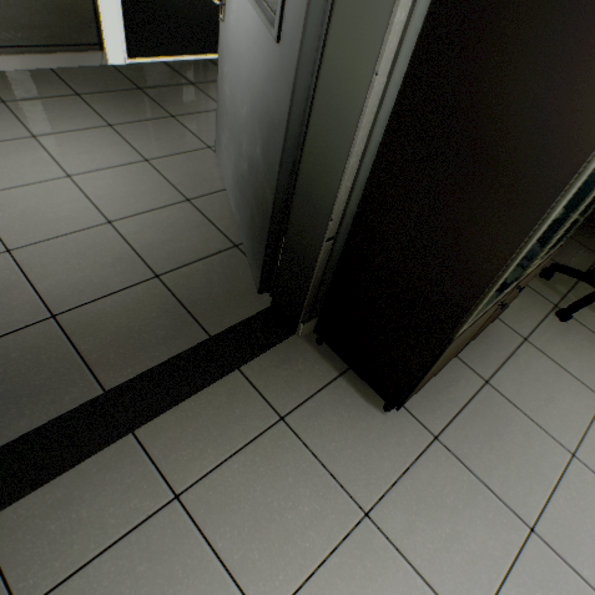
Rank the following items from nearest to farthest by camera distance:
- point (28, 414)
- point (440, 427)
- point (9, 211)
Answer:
point (28, 414), point (440, 427), point (9, 211)

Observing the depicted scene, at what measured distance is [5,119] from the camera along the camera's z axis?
281 centimetres

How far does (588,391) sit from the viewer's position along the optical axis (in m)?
2.13

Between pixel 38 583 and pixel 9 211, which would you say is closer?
pixel 38 583

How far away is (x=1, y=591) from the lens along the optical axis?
3.74 ft

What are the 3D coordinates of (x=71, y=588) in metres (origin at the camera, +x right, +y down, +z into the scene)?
(-0.68, 0.88, 1.17)

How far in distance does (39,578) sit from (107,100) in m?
3.24

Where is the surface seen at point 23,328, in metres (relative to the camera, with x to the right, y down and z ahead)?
(-1.18, 0.14, 1.75)

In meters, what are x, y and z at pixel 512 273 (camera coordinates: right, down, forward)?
(0.70, -0.07, 1.28)

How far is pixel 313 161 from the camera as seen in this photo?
1.46 metres

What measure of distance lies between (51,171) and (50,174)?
28 mm

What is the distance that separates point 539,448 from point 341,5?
1.96 meters

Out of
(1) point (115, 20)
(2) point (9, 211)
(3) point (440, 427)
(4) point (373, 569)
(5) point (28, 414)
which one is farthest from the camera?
(1) point (115, 20)

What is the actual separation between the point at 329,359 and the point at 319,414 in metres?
0.31

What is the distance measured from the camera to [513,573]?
142cm

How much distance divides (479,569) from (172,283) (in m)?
1.84

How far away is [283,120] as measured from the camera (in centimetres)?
151

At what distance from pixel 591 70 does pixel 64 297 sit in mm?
2056

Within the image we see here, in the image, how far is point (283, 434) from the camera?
64.3 inches

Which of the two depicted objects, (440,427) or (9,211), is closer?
(440,427)

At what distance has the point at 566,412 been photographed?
200 cm

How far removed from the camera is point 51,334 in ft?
5.76

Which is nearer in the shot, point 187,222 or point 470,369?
point 470,369
